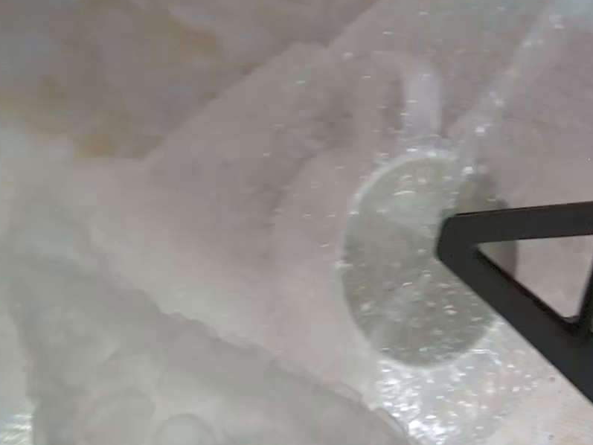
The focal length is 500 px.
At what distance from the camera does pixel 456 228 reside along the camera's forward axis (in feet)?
0.59

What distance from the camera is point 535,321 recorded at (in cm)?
15.6

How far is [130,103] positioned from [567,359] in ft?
0.67

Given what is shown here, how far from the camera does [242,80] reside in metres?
0.25

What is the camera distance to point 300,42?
255 mm

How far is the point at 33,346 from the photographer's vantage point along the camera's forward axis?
0.22 m

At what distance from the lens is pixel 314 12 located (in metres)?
0.26

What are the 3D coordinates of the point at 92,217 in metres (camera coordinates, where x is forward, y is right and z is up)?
(0.239, -0.083, 0.001)

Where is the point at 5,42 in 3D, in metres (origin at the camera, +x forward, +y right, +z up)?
(0.233, -0.110, 0.065)

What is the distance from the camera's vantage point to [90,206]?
0.785ft

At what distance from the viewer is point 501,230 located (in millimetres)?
168

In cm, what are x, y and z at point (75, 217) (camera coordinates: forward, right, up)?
(23.8, -8.9, 0.1)

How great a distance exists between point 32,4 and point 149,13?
42 millimetres

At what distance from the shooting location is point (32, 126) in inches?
9.28
